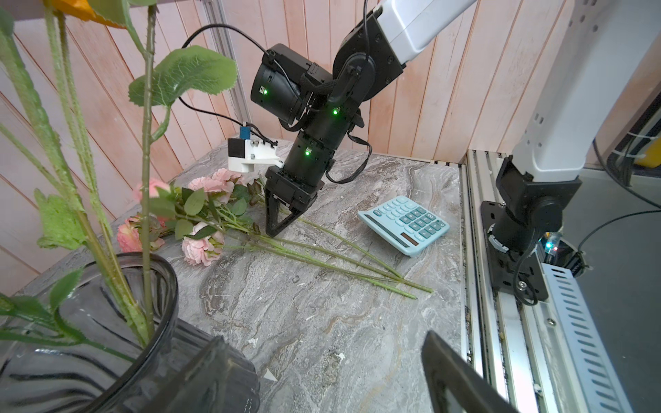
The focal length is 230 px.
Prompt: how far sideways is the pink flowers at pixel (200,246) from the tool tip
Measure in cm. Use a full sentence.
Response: The lateral move that lines the hand up with the pink flowers at pixel (200,246) is 21.3 centimeters to the left.

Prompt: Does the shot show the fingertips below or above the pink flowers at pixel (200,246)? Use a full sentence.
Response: In the shot, the fingertips are below the pink flowers at pixel (200,246).

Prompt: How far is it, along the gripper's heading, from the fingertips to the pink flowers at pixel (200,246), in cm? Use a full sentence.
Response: Looking down the gripper's axis, the fingertips are behind the pink flowers at pixel (200,246) by 26.6 centimeters.

